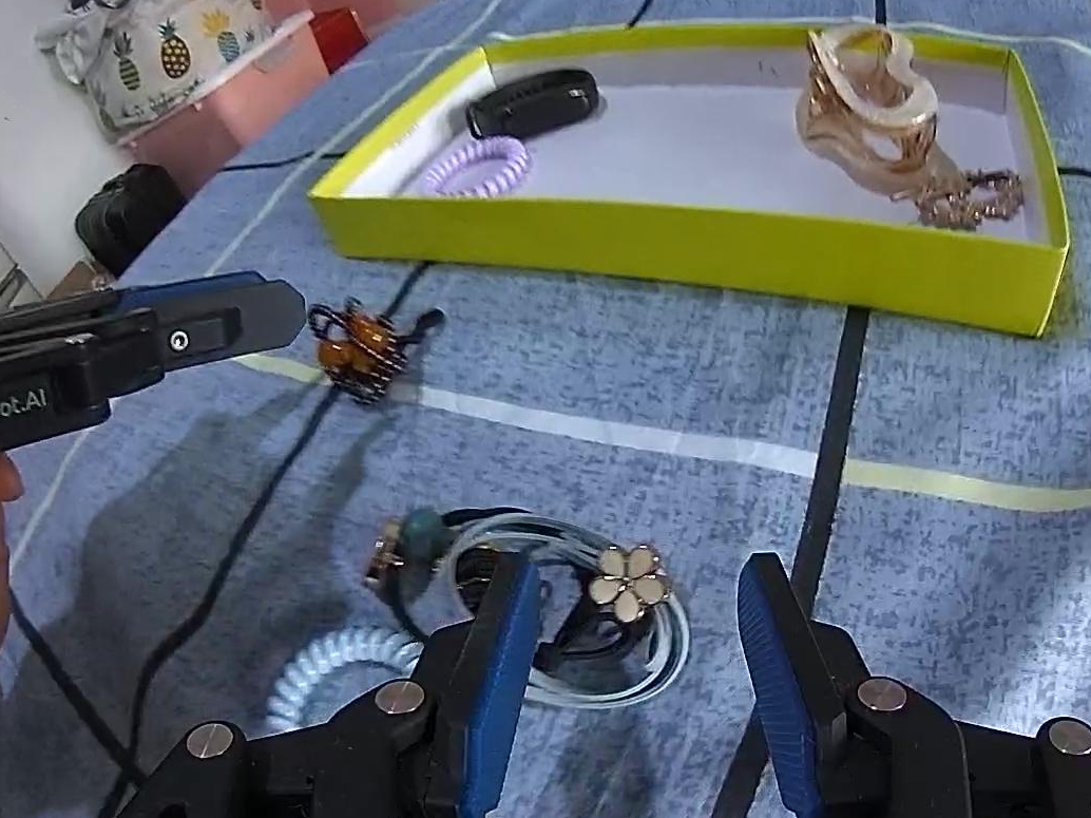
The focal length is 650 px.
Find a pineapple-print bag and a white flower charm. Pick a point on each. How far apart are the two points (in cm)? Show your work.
Pineapple-print bag: at (160, 33), depth ~ 90.1 cm
White flower charm: at (629, 586), depth ~ 13.3 cm
Difference across the image ~ 127.9 cm
Depth difference = 90.1 - 13.3 = 76.8 cm
Straight-line distance = sqrt(difference across the image**2 + depth difference**2) = sqrt(127.9**2 + 76.8**2) = 149.2 cm
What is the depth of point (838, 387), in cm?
16.7
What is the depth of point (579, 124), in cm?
28.7
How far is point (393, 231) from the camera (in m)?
0.233
